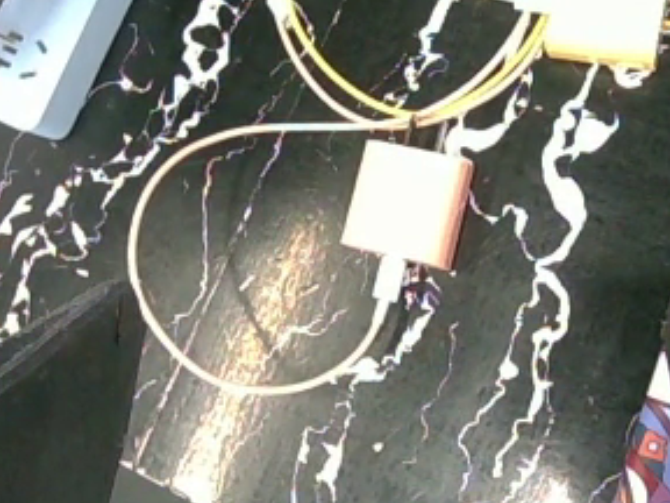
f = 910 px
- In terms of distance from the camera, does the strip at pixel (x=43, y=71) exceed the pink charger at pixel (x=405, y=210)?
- yes
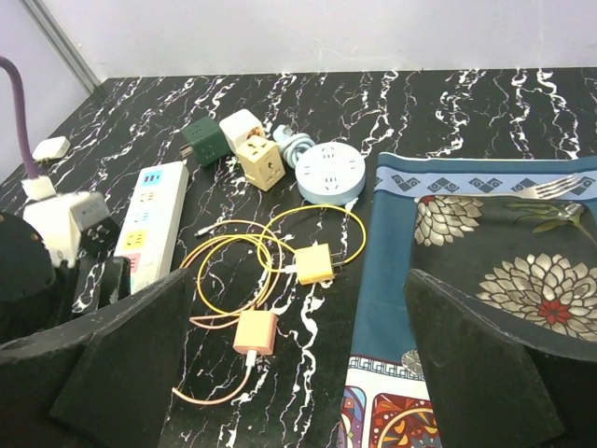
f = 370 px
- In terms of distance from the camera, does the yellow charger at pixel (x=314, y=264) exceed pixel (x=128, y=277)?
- yes
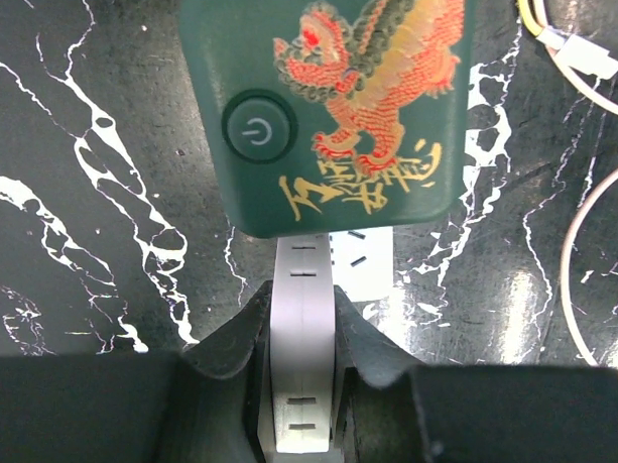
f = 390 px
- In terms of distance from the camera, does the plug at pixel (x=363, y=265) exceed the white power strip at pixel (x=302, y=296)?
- yes
